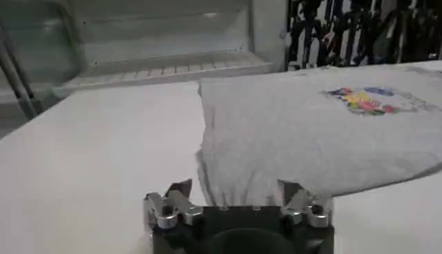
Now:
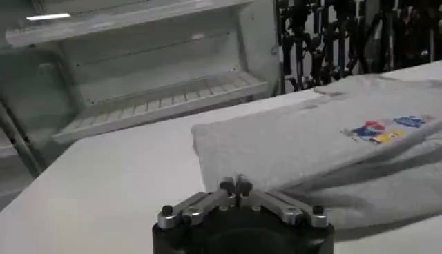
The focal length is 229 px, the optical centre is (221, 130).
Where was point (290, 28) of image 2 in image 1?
[302, 13]
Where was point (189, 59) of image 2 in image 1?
[197, 31]
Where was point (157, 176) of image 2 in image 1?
[150, 126]
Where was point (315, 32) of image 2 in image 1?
[326, 18]
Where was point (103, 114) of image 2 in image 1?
[105, 75]
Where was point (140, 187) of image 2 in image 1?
[133, 133]
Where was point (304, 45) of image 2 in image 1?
[314, 32]
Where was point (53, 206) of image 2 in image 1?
[49, 140]
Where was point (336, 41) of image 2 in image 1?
[347, 32]
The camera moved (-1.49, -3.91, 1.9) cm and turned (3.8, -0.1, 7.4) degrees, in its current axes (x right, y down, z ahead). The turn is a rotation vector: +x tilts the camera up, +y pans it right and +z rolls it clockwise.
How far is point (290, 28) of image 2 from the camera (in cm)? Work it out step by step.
In image 1: (302, 13)
Lens distortion: small
Corrected for the turn = (302, 13) rotated by (-3.8, 0.1, -7.4) degrees = (286, 22)
Parallax in y = 22 - 28 = -6 px, too small to triangulate
Depth by eye ≈ 113.0 cm
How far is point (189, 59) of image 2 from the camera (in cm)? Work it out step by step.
In image 1: (197, 31)
Lens distortion: small
Corrected for the turn = (197, 31) rotated by (-3.8, 0.1, -7.4) degrees = (187, 52)
Parallax in y = 52 - 59 = -7 px, too small to triangulate
Depth by eye ≈ 125.0 cm
